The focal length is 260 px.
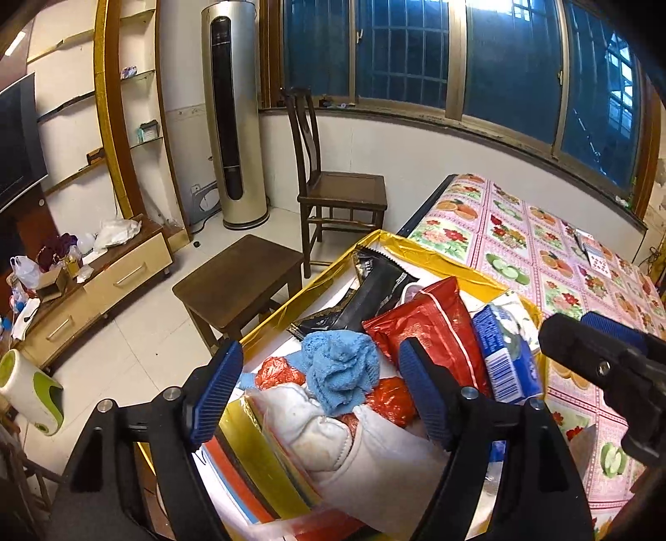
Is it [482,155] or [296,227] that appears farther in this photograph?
[296,227]

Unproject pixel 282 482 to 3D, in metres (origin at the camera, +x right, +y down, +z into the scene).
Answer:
(-0.020, 0.113, 0.104)

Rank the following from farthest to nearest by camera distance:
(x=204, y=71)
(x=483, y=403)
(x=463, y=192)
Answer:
(x=204, y=71), (x=463, y=192), (x=483, y=403)

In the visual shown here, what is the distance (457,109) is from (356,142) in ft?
2.197

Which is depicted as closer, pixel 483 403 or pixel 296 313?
pixel 483 403

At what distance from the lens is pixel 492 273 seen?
1.014ft

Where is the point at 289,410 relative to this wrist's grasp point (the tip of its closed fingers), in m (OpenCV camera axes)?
(-0.018, 0.047, 0.008)

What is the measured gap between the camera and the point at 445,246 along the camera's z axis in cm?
34.8

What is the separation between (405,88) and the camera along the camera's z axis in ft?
4.059

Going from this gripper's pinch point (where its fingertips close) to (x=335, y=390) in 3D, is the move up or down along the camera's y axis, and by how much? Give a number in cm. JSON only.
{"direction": "down", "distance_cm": 3.5}

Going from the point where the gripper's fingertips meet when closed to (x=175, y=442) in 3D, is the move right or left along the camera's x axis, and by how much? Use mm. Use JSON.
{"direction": "left", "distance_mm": 38}

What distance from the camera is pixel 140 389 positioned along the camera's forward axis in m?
0.878

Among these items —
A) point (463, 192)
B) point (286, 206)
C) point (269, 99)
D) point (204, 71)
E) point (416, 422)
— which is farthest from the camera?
point (286, 206)

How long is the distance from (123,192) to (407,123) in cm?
181.8

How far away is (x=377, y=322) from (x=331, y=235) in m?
1.615

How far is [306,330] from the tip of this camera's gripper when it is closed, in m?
0.078

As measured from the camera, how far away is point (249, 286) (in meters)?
0.714

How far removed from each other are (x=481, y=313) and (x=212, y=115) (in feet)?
5.939

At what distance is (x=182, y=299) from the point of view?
670 mm

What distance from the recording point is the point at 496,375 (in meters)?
0.125

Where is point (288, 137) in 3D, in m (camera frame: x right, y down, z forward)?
(-0.229, -0.982, 1.676)

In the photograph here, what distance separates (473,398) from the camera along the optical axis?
0.066 m

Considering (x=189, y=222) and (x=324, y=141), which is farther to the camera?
(x=189, y=222)

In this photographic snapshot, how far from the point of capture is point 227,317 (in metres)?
0.627

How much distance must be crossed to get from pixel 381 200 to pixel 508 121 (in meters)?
0.927

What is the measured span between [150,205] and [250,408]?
1.933 meters

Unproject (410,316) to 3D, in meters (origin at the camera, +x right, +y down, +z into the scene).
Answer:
(0.064, 0.031, 0.173)
